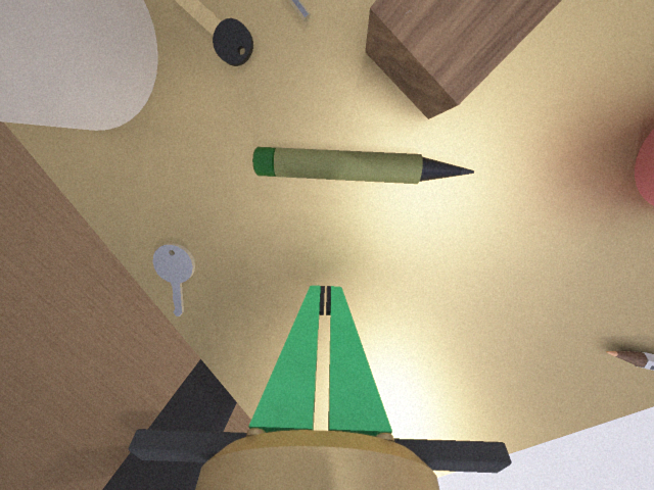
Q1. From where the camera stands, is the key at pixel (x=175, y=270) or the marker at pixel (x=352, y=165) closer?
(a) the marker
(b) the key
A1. a

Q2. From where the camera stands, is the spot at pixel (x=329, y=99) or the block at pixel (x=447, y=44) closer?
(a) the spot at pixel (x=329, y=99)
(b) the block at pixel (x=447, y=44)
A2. b

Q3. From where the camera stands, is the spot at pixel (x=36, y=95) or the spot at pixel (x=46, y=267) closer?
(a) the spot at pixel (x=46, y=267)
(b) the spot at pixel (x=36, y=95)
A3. b

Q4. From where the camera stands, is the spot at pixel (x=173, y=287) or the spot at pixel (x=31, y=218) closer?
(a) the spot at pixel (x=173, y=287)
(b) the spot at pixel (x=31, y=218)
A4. a

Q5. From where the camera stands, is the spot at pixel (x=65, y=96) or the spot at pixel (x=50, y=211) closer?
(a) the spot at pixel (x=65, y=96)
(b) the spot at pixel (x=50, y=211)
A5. a

